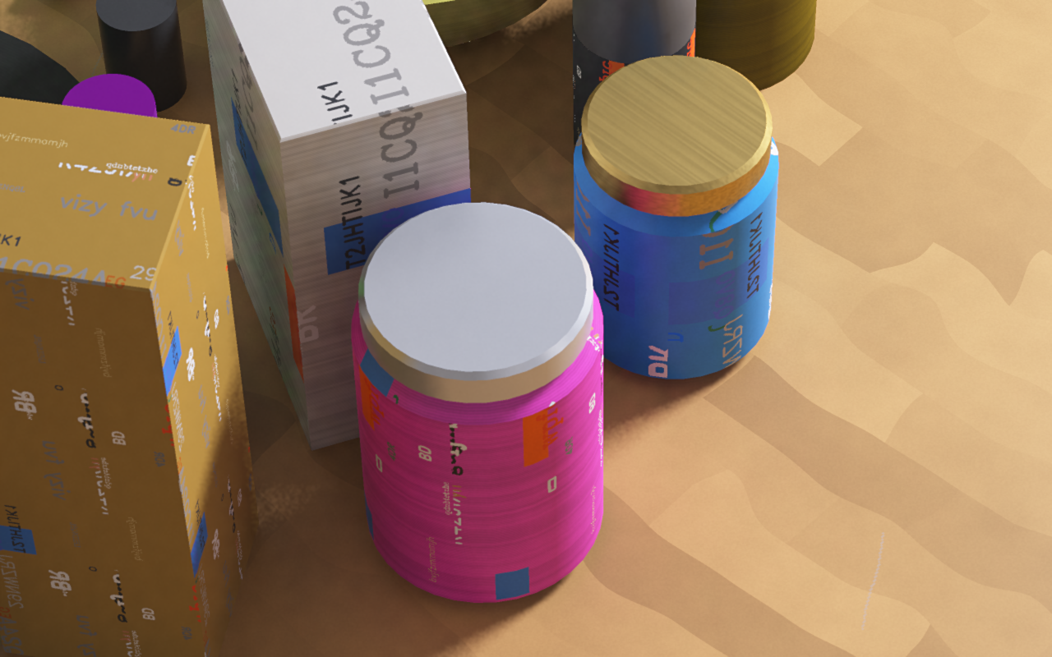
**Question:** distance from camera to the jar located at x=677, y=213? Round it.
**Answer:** 46 inches.

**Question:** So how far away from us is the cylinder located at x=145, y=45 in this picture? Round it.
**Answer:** 51 inches.

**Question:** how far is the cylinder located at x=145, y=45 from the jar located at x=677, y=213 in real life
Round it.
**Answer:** 9 inches.

